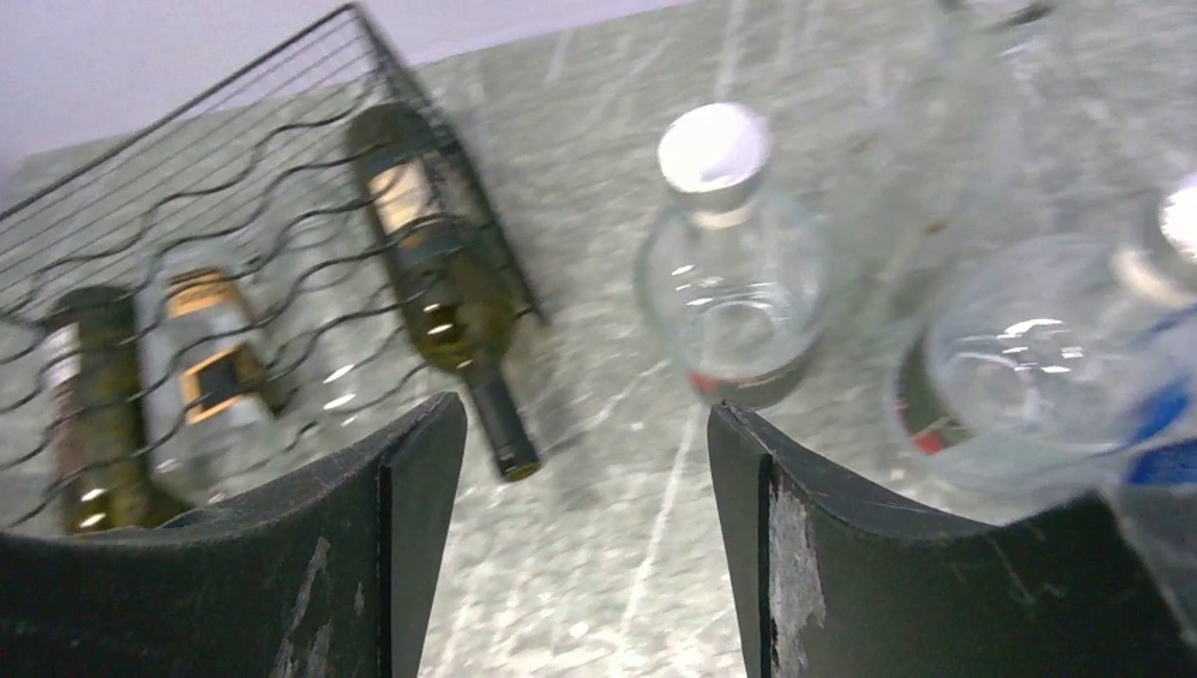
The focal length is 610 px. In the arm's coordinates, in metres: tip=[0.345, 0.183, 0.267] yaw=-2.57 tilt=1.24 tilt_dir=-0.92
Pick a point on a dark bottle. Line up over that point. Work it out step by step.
Dark bottle: at (110, 497)
Going straight down, the gripper lands at: (701, 508)
Gap right in the image ≈ -0.388 m
Gap up in the image ≈ 0.009 m
Image right, in the arm's axes = (cos(yaw), sin(yaw)) = (cos(-2.57), sin(-2.57)) = (-0.841, -0.541)
Image up, in the arm's axes = (-sin(yaw), cos(yaw)) = (0.541, -0.841)
Move = gap right * image right + gap up * image up = -0.388 * (-0.841, -0.541) + 0.009 * (0.541, -0.841) = (0.331, 0.202) m
Target = tip + move = (0.345, 0.183) + (0.331, 0.202) = (0.676, 0.385) m
Distance to move = sqrt(0.331^2 + 0.202^2) = 0.388 m
Already lined up (within 0.02 m)? 0.388 >= 0.02, so no
